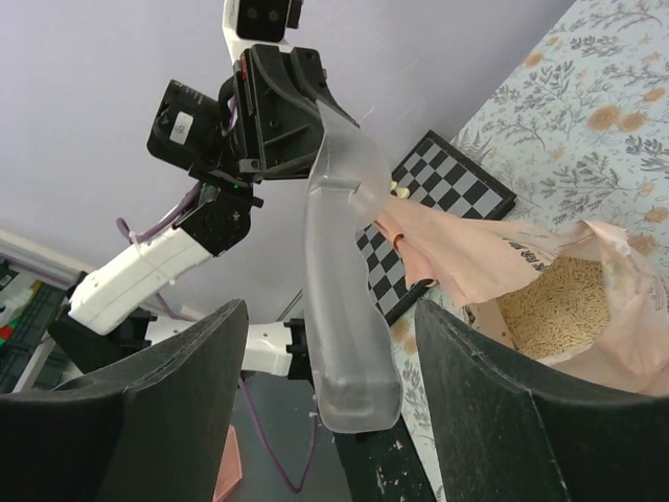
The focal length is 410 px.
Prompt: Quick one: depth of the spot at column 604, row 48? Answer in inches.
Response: 23.2 in

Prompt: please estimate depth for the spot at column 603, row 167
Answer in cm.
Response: 50.2 cm

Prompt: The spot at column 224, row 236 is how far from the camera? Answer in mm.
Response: 443 mm

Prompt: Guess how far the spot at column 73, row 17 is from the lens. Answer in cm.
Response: 60.6 cm

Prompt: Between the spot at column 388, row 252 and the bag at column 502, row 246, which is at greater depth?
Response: the spot at column 388, row 252

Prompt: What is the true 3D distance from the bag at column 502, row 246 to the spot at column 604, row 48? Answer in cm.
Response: 49.4 cm

